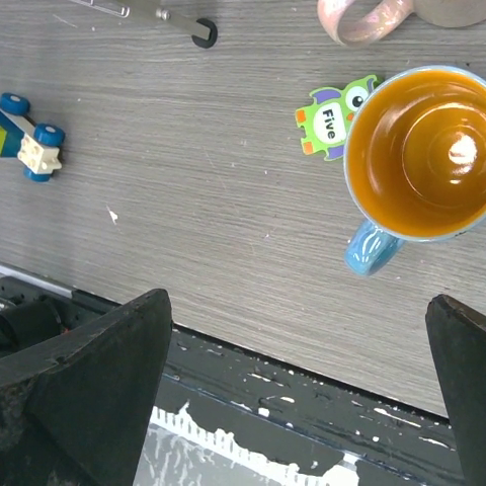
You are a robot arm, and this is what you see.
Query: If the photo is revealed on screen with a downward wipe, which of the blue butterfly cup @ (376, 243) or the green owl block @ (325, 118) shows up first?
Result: the green owl block
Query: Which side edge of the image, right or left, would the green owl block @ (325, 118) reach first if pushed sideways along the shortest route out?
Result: right
